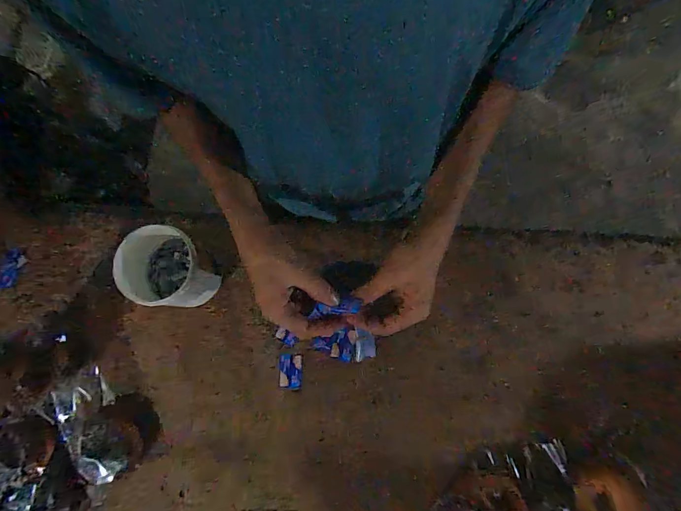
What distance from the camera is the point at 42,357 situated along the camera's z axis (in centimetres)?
53.5

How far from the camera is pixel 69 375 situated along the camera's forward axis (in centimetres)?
55.7

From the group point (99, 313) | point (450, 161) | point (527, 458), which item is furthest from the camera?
point (99, 313)

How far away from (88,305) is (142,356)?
4.91 inches

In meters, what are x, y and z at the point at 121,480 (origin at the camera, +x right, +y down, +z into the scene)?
(-0.324, 0.333, 0.551)

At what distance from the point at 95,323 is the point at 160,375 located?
0.463 ft

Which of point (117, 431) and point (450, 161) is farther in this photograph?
point (117, 431)

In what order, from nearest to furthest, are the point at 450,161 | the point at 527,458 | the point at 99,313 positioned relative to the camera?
the point at 450,161 < the point at 527,458 < the point at 99,313

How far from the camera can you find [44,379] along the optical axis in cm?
52.8

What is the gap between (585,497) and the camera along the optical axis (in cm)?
50.5

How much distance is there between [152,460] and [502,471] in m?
0.524

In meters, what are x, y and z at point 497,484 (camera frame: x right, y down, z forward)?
(0.228, 0.331, 0.539)

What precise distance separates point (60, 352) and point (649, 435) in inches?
32.86

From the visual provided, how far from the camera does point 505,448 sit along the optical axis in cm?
55.8

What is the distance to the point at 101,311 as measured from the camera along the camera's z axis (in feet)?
2.031

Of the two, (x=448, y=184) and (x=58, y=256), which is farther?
(x=58, y=256)

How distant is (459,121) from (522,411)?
0.446 m

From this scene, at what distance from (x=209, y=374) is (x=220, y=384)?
0.080 ft

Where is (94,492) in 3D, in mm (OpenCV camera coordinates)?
(-368, 355, 557)

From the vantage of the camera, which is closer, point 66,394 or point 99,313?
point 66,394

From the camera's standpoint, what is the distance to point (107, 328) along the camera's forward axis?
0.615 m

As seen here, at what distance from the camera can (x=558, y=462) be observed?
20.85 inches

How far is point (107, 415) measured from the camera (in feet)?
1.880
